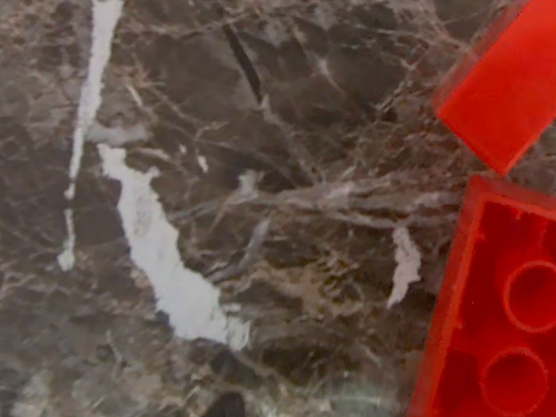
depth order pixel <352, 371> vs the red oblong brick at <512, 377> - farther: Pixel <352, 371>
